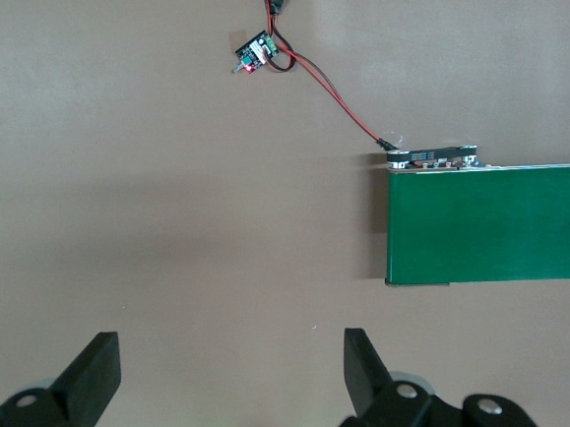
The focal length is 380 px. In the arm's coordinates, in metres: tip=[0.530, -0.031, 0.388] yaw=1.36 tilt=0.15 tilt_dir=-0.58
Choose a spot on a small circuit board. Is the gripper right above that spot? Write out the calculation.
Small circuit board: at (260, 51)
Going straight down, the gripper lands at: (265, 176)
Error right in the image ≈ -0.004 m
Error up in the image ≈ 0.171 m
Image right, in the arm's axes = (cos(yaw), sin(yaw)) = (cos(1.36), sin(1.36)) = (0.209, 0.978)
Image up, in the arm's axes = (-sin(yaw), cos(yaw)) = (-0.978, 0.209)
Move = error right * image right + error up * image up = -0.004 * (0.209, 0.978) + 0.171 * (-0.978, 0.209) = (-0.168, 0.032) m
Target = tip + move = (0.530, -0.031) + (-0.168, 0.032) = (0.362, 0.001) m
Distance to move = sqrt((-0.168)^2 + 0.032^2) = 0.171 m
Lined up (within 0.02 m)? 0.171 >= 0.02, so no
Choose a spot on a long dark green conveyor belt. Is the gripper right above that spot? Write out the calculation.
Long dark green conveyor belt: at (481, 225)
Going straight down, the gripper lands at: (265, 176)
Error right in the image ≈ 0.276 m
Error up in the image ≈ -0.052 m
Image right, in the arm's axes = (cos(yaw), sin(yaw)) = (cos(1.36), sin(1.36)) = (0.209, 0.978)
Image up, in the arm's axes = (-sin(yaw), cos(yaw)) = (-0.978, 0.209)
Move = error right * image right + error up * image up = 0.276 * (0.209, 0.978) + (-0.052) * (-0.978, 0.209) = (0.109, 0.259) m
Target = tip + move = (0.530, -0.031) + (0.109, 0.259) = (0.639, 0.228) m
Distance to move = sqrt(0.109^2 + 0.259^2) = 0.281 m
Lined up (within 0.02 m)? 0.281 >= 0.02, so no
